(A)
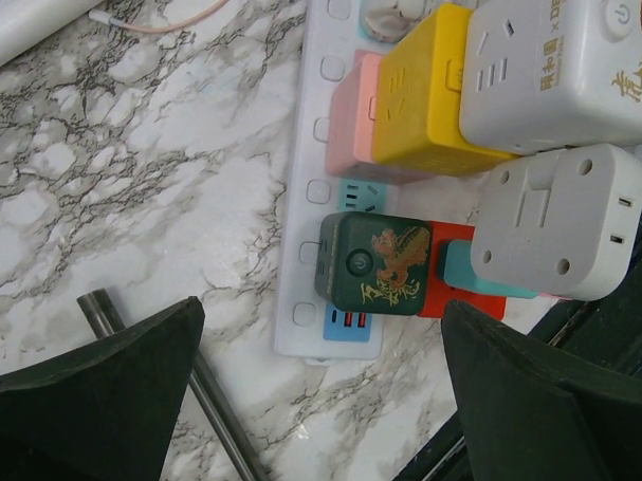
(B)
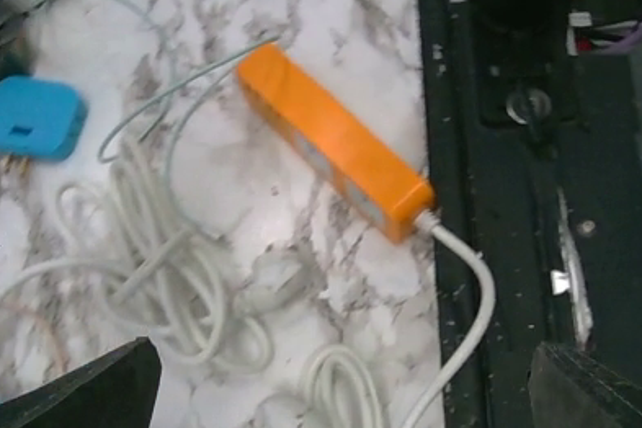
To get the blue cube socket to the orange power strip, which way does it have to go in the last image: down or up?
down
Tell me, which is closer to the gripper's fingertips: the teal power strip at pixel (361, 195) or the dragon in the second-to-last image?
dragon
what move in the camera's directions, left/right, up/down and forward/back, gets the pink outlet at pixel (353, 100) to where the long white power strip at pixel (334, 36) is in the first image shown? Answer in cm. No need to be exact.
1 left / 6 up / 5 forward
